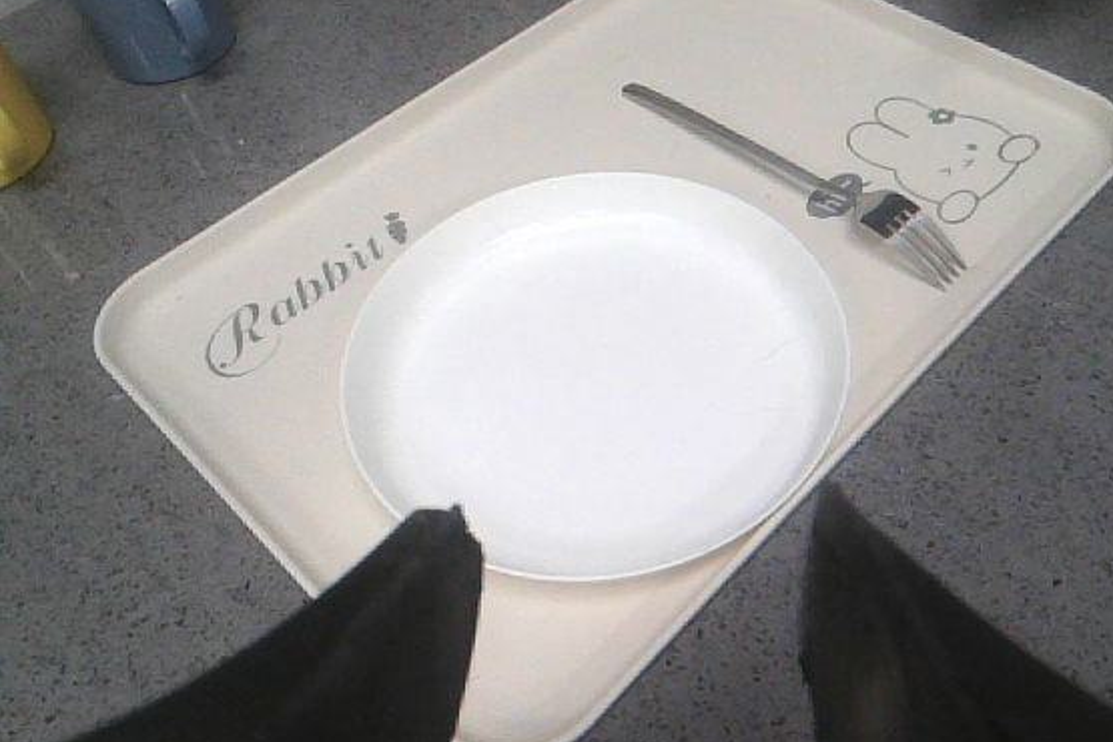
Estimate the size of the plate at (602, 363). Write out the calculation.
True size ≈ 18.2 cm
Edge pixels: (341, 376), (849, 376)
Size in the image = 849 - 341 = 508 px
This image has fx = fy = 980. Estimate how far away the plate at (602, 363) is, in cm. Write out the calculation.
Depth = focal length × true size / size in the image = 980 × 18.2 / 508 = 35.1 cm
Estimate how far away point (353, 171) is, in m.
0.45
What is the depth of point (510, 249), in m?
0.41
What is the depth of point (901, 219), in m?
0.40
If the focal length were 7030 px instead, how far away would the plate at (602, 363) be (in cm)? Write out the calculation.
Depth = focal length × true size / size in the image = 7030 × 18.2 / 508 = 251.9 cm
